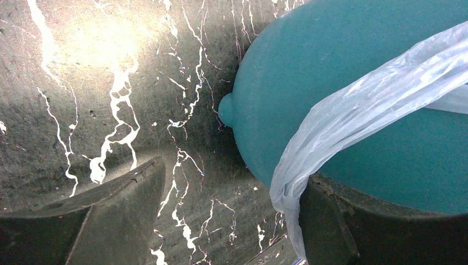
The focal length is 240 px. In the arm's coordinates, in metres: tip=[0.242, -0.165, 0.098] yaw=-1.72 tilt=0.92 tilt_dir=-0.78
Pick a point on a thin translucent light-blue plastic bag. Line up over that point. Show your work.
Thin translucent light-blue plastic bag: at (420, 81)
Spot straight below the gripper: (225, 163)
Error right in the image ≈ 0.032 m
Error up in the image ≈ 0.048 m
Image right, in the arm's axes = (cos(yaw), sin(yaw)) = (cos(-1.72), sin(-1.72)) = (-0.149, -0.989)
Image up, in the arm's axes = (-sin(yaw), cos(yaw)) = (0.989, -0.149)
Move = error right × image right + error up × image up = 0.032 × (-0.149, -0.989) + 0.048 × (0.989, -0.149) = (0.043, -0.039) m
Goal = tip + move = (0.242, -0.165) + (0.043, -0.039) = (0.285, -0.204) m
Length of the move = √(0.043² + (-0.039)²) = 0.058 m
Lined up already (within 0.02 m)? 0.058 ≥ 0.02, so no
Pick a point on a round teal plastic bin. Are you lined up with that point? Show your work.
Round teal plastic bin: at (335, 38)
Spot straight below the gripper: (225, 163)
Error right in the image ≈ 0.039 m
Error up in the image ≈ 0.072 m
Image right, in the arm's axes = (cos(yaw), sin(yaw)) = (cos(-1.72), sin(-1.72)) = (-0.149, -0.989)
Image up, in the arm's axes = (-sin(yaw), cos(yaw)) = (0.989, -0.149)
Move = error right × image right + error up × image up = 0.039 × (-0.149, -0.989) + 0.072 × (0.989, -0.149) = (0.065, -0.049) m
Goal = tip + move = (0.242, -0.165) + (0.065, -0.049) = (0.307, -0.214) m
Length of the move = √(0.065² + (-0.049)²) = 0.081 m
Lined up (within 0.02 m)? 0.081 ≥ 0.02, so no
